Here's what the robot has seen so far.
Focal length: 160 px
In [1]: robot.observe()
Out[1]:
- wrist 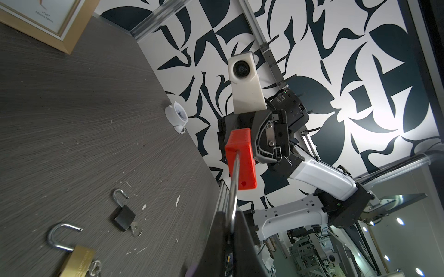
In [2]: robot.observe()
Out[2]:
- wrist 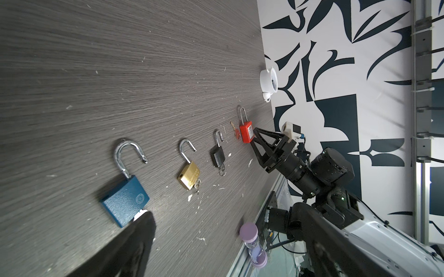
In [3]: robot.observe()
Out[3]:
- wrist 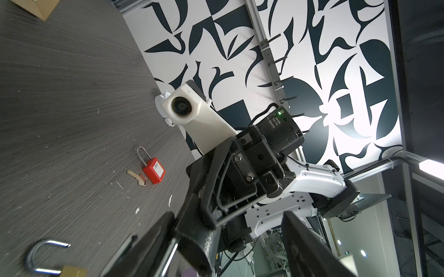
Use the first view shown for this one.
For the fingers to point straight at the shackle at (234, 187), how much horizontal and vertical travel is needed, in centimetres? right: 0.5 centimeters; up: 1.5 centimeters
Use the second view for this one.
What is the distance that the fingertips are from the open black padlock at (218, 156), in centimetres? about 21.5 centimeters
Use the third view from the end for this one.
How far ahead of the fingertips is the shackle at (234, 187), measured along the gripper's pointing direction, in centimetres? about 1.2 centimeters
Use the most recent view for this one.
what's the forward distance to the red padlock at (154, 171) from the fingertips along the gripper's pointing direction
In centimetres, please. about 21.8 centimeters
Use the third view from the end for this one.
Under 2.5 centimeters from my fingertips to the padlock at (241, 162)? no
